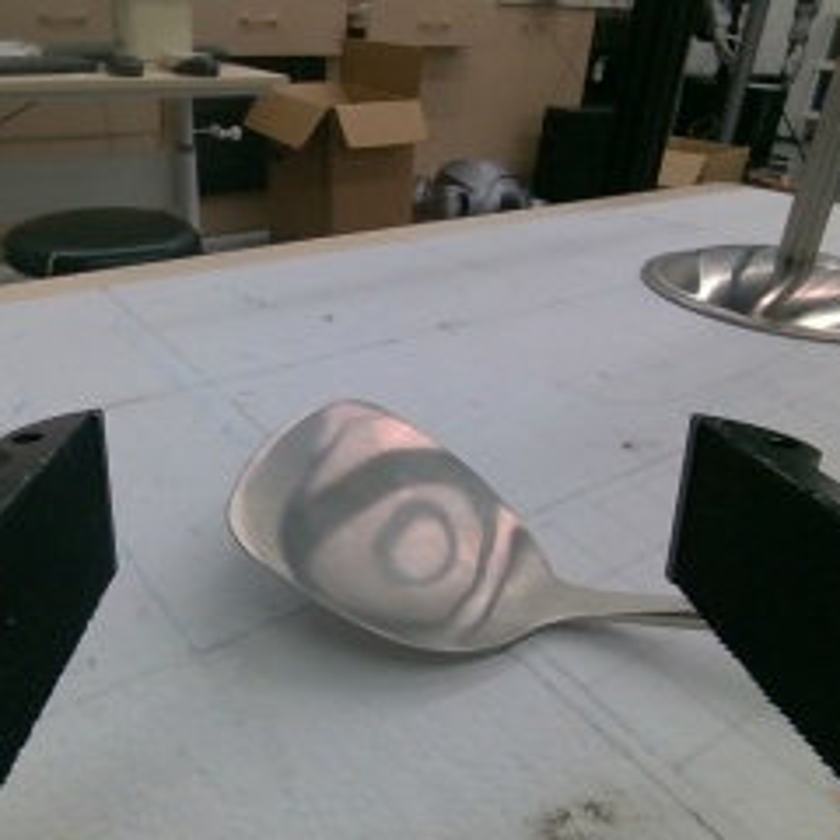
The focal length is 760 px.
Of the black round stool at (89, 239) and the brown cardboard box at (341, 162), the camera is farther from the brown cardboard box.
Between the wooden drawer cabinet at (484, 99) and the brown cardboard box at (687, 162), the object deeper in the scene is the wooden drawer cabinet.
